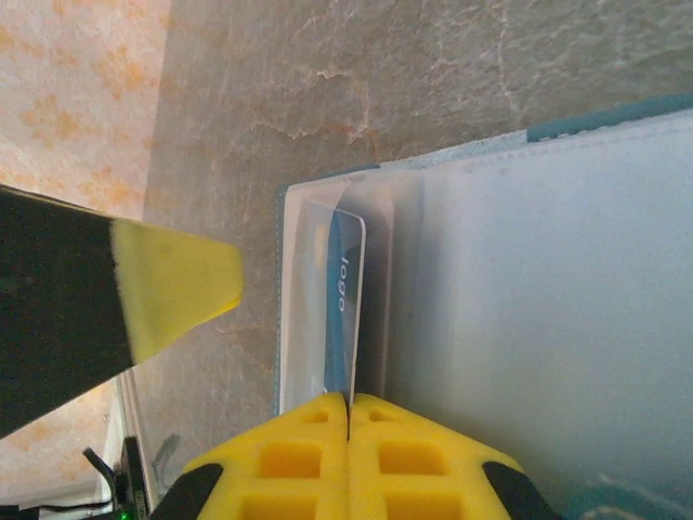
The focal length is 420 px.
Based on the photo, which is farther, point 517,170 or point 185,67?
point 185,67

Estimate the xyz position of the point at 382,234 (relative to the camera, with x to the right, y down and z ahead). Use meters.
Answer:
(0.008, -0.005, 0.103)

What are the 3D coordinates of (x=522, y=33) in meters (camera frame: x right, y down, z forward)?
(0.034, -0.044, 0.083)

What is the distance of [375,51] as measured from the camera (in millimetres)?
123

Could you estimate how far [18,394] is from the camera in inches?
3.56

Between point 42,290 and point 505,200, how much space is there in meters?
0.10

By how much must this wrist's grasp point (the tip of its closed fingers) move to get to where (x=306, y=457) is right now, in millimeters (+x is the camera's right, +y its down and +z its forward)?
(-8, -1, -22)

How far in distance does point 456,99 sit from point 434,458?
0.07m

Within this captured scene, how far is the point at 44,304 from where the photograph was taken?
9.1 cm

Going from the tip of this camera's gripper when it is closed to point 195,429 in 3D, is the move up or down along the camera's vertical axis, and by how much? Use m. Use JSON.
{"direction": "down", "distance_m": 0.067}

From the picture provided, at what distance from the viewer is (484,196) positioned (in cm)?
8.2

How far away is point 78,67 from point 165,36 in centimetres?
10.3

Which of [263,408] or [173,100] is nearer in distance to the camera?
[263,408]

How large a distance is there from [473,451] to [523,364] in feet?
0.06

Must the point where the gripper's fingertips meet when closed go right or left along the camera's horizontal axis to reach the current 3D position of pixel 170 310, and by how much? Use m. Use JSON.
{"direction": "left", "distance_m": 0.047}

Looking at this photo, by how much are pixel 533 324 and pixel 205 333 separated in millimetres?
209

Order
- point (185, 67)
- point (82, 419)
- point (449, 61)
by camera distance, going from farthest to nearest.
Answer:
point (82, 419) > point (185, 67) > point (449, 61)

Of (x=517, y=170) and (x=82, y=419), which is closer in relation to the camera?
(x=517, y=170)

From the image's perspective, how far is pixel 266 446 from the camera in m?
0.07

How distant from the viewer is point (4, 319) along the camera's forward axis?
8.7 cm

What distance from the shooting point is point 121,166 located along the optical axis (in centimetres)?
52.8

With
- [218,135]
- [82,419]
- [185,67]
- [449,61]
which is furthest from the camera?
[82,419]

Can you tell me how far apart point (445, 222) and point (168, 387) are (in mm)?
294

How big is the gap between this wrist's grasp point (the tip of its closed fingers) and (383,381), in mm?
12

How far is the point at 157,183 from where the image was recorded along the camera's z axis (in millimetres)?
408

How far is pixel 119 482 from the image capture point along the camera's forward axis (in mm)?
400

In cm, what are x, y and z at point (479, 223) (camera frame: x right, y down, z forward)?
(2.5, -0.6, 8.2)
